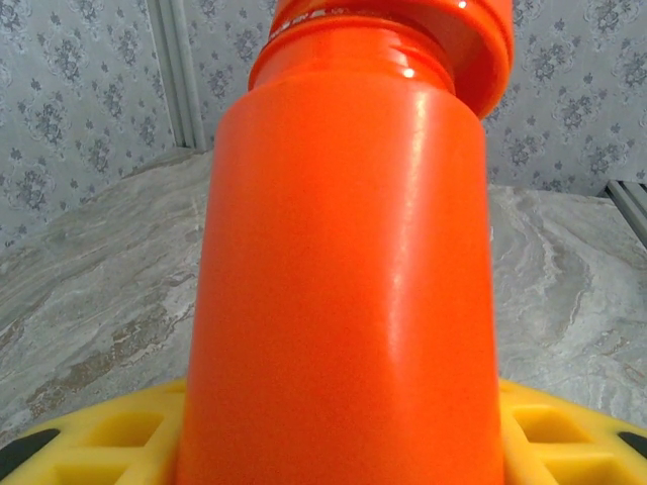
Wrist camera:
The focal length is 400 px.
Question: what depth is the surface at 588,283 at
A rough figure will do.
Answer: 40 cm.

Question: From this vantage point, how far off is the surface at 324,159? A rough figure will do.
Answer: 5 cm.

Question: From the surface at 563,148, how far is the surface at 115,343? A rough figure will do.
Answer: 65 cm.

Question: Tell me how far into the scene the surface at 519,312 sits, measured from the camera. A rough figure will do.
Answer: 37 cm.

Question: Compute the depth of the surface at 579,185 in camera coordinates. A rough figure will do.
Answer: 63 cm.

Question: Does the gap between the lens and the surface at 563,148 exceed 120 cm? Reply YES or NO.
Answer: NO.

